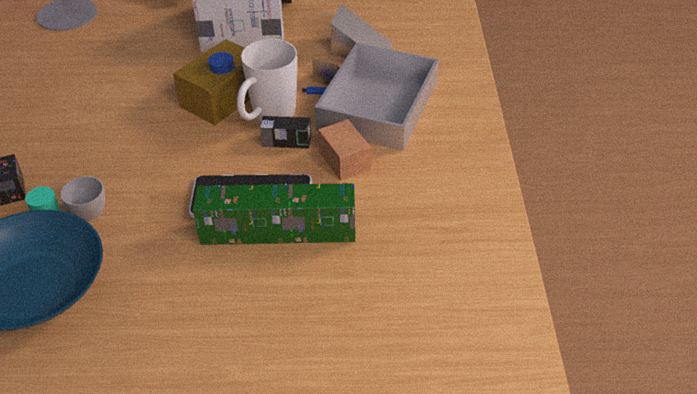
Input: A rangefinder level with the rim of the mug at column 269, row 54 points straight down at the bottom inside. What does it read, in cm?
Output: 9.4 centimetres.
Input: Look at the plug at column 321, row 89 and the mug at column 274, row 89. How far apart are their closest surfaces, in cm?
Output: 2.4 centimetres.
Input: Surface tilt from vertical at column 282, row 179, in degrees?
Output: 90°.
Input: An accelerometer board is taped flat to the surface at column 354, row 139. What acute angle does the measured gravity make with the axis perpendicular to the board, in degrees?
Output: 0°.
